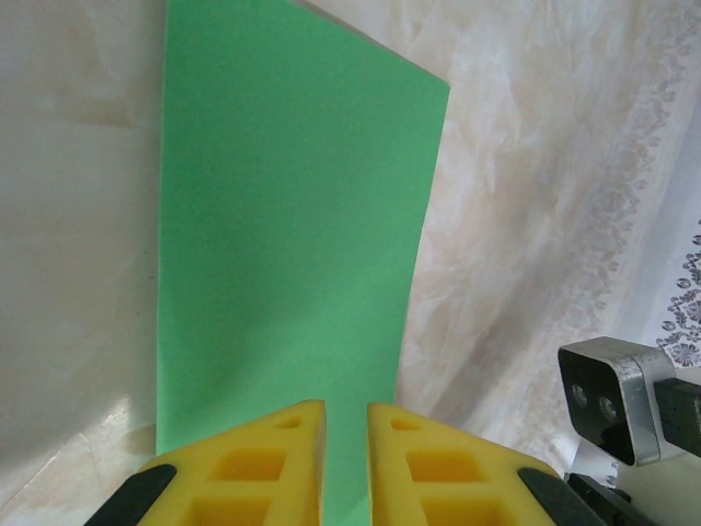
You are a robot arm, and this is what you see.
The estimated depth of the sheet at [296, 220] from the camera is 11.2 cm.
In camera coordinates, the surface at [107, 77] has a depth of 7.3 cm.
Of the surface at [276, 460] and the surface at [686, 388], the camera is farther from the surface at [686, 388].
The camera is separated from the pale worktop at [77, 220] by 7.5 cm.
The depth of the surface at [530, 175] is 21.1 cm.
Seen from the camera, the surface at [452, 441] lies at a depth of 7.2 cm.
In this image, the depth of the surface at [111, 330] is roughly 8.5 cm.
